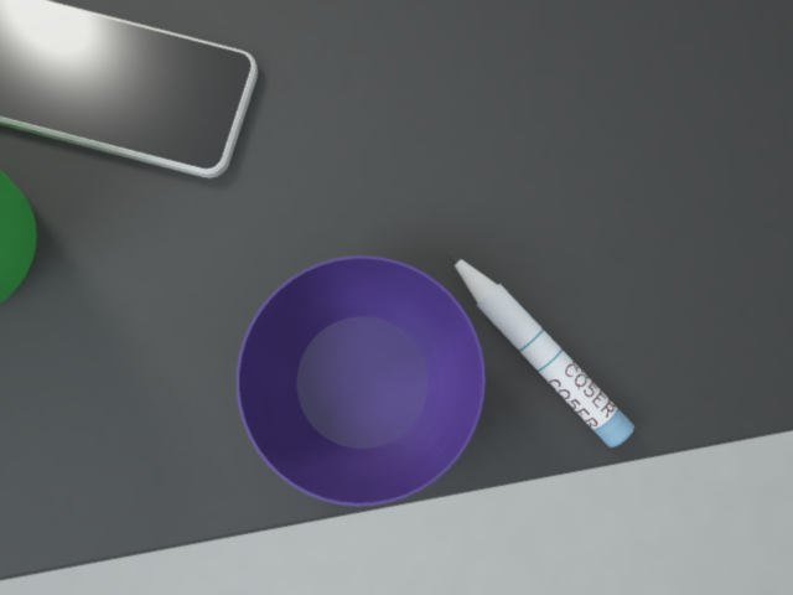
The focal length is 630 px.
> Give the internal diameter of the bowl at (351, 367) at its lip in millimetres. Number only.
99
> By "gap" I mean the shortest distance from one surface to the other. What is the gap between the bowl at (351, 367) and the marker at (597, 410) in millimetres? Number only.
25
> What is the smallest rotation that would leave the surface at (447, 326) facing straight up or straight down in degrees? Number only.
67
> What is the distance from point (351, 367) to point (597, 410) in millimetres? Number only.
117
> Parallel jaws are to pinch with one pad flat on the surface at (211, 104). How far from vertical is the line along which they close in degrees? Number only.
0
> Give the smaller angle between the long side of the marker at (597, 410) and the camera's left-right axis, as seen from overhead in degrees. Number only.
48
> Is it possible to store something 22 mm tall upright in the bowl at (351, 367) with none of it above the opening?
yes
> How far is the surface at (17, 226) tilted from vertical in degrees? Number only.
7
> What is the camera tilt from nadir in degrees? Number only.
10
